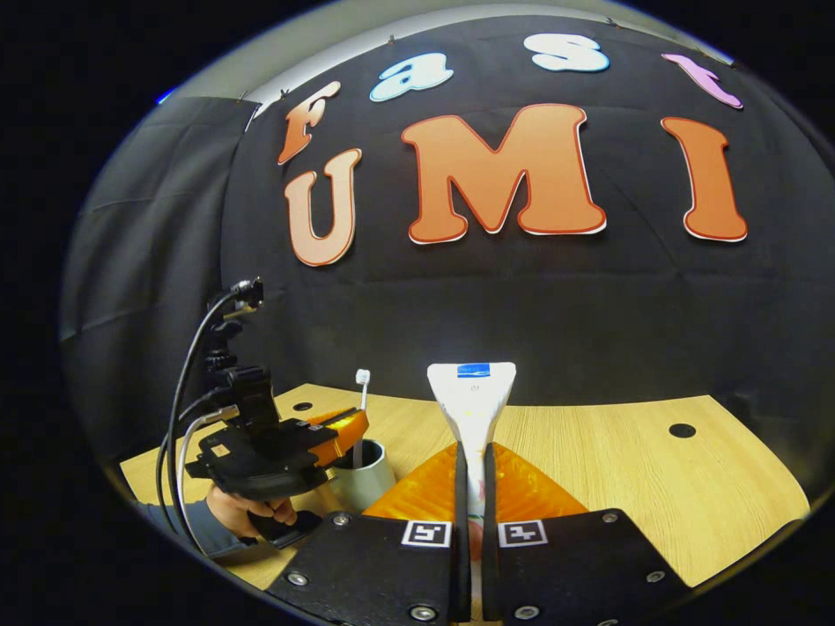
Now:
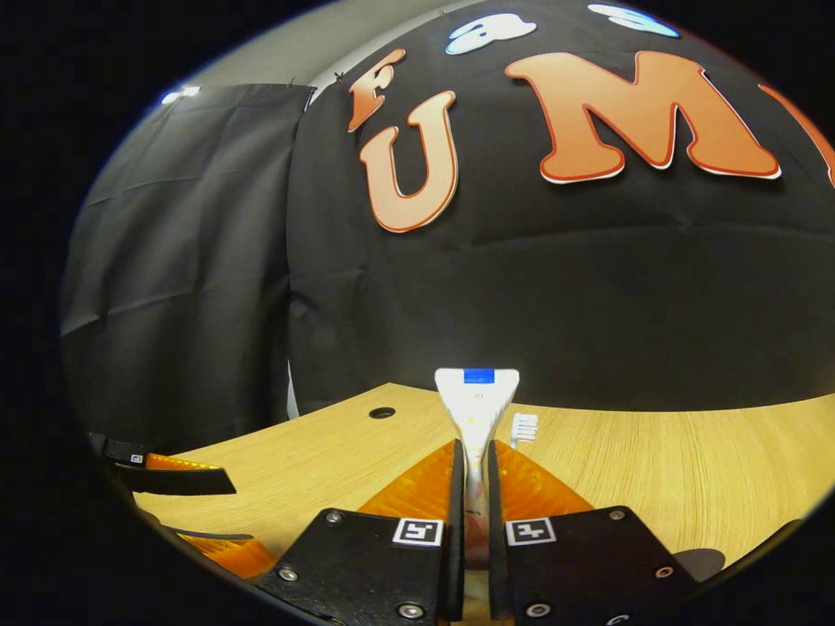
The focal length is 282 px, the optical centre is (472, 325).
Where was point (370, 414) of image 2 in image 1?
[294, 408]
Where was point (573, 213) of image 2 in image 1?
[430, 265]
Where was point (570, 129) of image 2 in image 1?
[433, 199]
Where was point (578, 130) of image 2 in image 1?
[439, 200]
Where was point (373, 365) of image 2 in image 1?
[294, 370]
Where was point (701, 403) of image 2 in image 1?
[533, 396]
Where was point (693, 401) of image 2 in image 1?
[526, 394]
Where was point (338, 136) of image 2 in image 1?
[269, 166]
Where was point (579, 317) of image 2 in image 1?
[434, 336]
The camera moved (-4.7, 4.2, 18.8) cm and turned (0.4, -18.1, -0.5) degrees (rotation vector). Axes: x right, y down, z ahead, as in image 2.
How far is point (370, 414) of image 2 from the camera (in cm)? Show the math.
Same point in image 1: (294, 408)
Lens distortion: too large to triangulate
Depth by eye: about 48.6 cm
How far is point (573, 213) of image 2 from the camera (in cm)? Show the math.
Same point in image 1: (430, 265)
Lens distortion: too large to triangulate
Depth by eye: about 32.4 cm
